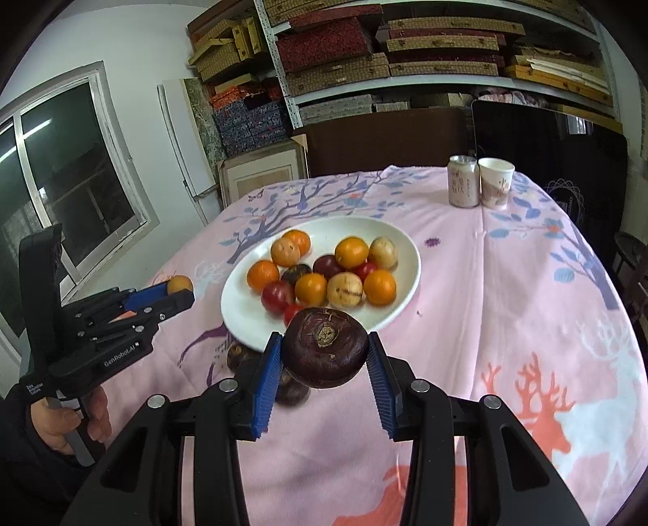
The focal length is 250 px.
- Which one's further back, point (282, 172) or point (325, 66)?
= point (282, 172)
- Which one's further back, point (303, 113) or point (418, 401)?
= point (303, 113)
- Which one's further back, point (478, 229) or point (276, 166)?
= point (276, 166)
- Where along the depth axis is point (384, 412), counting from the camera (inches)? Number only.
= 3.0
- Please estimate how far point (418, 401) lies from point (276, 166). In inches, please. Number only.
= 56.1
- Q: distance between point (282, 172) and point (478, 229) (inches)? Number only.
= 46.5
